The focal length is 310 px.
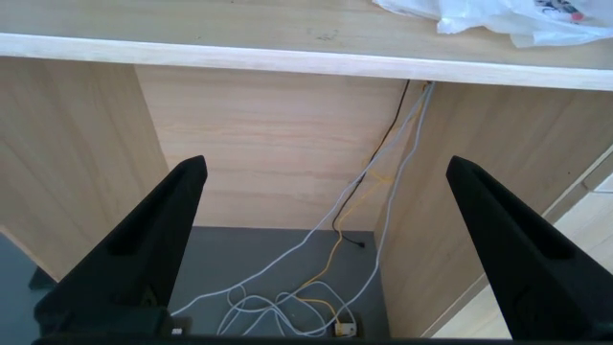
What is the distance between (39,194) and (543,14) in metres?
0.73

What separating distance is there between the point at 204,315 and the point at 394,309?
2.035 feet

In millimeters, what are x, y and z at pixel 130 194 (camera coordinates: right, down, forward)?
(-448, 26, 802)

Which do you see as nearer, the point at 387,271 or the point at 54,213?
the point at 54,213

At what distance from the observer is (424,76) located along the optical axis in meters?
0.28

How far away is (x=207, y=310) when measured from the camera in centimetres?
105.9

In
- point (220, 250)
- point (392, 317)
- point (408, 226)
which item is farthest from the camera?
point (220, 250)

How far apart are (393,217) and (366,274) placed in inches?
10.33

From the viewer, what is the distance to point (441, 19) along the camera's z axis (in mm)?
300

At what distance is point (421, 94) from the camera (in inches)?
31.04

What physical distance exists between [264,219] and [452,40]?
1.03 m

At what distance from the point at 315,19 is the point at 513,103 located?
401 millimetres

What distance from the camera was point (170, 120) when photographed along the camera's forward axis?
0.88m

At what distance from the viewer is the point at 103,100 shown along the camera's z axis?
26.43 inches

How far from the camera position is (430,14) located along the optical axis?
304mm

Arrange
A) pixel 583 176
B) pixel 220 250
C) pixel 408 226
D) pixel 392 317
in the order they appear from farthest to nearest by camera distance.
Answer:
pixel 220 250
pixel 392 317
pixel 408 226
pixel 583 176

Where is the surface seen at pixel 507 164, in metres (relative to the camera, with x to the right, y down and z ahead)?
(0.337, -0.033, 0.535)

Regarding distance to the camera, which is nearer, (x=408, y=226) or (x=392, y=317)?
(x=408, y=226)

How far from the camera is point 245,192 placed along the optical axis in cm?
111.1

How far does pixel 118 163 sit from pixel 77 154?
13.3 centimetres

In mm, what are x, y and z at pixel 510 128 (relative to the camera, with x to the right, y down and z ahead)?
(339, -92, 530)

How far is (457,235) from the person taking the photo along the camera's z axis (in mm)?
669

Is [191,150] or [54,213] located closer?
[54,213]
